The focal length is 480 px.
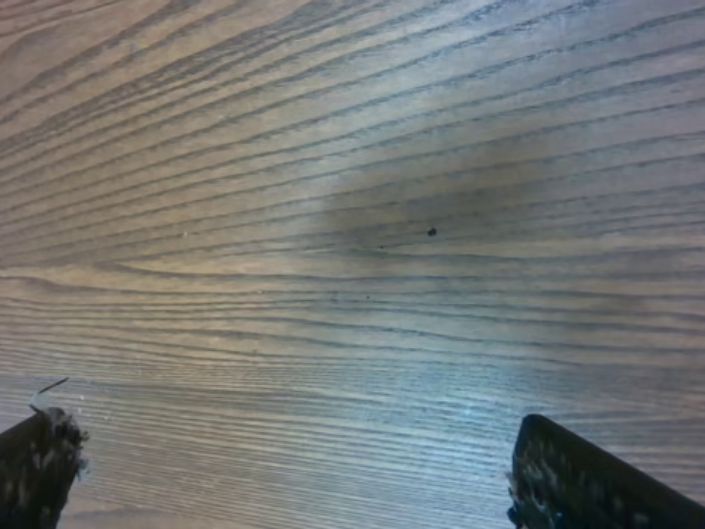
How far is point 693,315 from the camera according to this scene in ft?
0.614

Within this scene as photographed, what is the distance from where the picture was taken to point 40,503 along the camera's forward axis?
0.246 feet

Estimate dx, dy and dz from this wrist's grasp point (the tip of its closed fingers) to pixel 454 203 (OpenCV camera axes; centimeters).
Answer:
(5.0, -5.9, 10.1)

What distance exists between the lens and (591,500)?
0.076 meters

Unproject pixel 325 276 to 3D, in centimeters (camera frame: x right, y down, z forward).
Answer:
(-1.3, 0.6, 21.7)

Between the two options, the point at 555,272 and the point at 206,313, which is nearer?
the point at 555,272

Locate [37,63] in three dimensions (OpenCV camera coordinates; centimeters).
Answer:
(-15.8, -10.1, 22.2)

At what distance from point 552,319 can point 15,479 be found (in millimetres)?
186

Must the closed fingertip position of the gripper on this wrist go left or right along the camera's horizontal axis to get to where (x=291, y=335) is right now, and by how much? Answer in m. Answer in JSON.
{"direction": "left", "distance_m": 0.020}

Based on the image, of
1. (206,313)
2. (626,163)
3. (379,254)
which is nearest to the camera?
(626,163)

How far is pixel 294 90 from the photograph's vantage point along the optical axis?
19.7cm

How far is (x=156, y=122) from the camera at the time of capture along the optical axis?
21.5cm

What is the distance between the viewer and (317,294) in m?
0.221

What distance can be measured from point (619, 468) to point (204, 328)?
0.203 metres

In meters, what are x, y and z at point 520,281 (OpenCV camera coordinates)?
(0.066, 0.007, 0.198)

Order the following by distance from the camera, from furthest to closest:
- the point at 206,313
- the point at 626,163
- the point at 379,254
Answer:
the point at 206,313 > the point at 379,254 > the point at 626,163

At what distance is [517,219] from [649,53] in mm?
68

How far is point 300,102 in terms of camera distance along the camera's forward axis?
0.198m

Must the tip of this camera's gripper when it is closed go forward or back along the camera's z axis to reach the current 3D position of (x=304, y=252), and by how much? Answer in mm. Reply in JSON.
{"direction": "forward", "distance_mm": 122}

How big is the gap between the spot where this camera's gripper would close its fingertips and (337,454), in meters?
0.162

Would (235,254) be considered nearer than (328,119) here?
No

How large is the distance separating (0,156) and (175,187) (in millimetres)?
113

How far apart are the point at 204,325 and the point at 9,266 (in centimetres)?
13.4

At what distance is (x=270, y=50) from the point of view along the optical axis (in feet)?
0.638

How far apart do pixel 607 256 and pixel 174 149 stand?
0.188 metres

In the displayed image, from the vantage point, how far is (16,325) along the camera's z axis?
0.276 m
